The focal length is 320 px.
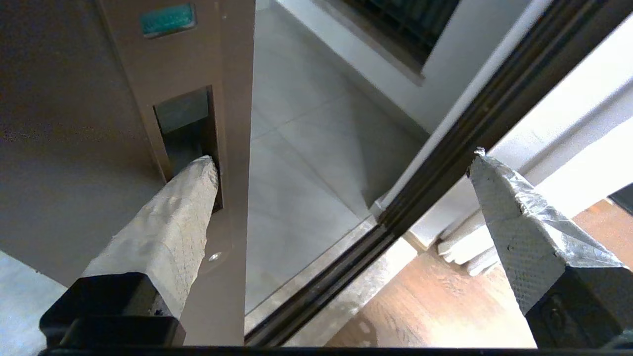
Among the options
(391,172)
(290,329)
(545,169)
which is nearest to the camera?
(545,169)

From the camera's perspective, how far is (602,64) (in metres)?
0.57

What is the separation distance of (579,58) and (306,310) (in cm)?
98.2

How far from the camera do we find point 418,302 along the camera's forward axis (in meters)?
1.16

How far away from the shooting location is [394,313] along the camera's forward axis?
3.683 ft

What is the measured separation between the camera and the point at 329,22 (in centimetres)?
161.6

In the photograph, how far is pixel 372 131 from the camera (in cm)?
155.7

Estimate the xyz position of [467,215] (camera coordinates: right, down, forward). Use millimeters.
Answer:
(492, 107, 1045)

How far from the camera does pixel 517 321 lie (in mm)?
1195

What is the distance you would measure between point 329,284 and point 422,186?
0.47 m

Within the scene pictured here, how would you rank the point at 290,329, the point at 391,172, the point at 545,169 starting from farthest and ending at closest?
the point at 391,172 > the point at 290,329 > the point at 545,169

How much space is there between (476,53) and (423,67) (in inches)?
9.72

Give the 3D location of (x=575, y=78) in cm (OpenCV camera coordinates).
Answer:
(49.5, -19.8, 60.9)

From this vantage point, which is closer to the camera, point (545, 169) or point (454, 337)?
point (545, 169)

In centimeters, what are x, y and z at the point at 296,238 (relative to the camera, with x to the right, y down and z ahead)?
(-7.6, 21.6, 123.7)

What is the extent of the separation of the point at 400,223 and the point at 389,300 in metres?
0.28

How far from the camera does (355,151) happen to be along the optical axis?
1.48 meters

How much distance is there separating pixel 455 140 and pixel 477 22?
0.59 metres

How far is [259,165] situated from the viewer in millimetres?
1349

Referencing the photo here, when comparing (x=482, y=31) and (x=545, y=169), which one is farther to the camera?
(x=482, y=31)

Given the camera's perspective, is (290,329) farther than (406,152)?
No

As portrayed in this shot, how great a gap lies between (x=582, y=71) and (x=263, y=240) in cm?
102.4

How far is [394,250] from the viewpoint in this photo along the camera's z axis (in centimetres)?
123.5
